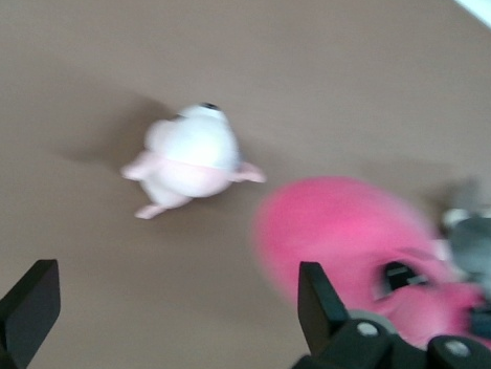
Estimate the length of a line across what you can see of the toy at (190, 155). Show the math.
Actual size: about 13.3 cm
Edge pixels: (125, 177), (235, 141)
Apparent size = sqrt((235 - 125)^2 + (177 - 141)^2) = 116 px
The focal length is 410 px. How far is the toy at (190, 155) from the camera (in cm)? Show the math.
Depth = focal length * actual size / apparent size = 410 * 13.3 / 116 = 47.0 cm
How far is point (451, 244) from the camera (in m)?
0.751
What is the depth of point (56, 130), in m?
0.554
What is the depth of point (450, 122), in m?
0.773
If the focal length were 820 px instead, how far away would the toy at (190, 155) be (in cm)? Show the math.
Depth = focal length * actual size / apparent size = 820 * 13.3 / 116 = 94.0 cm
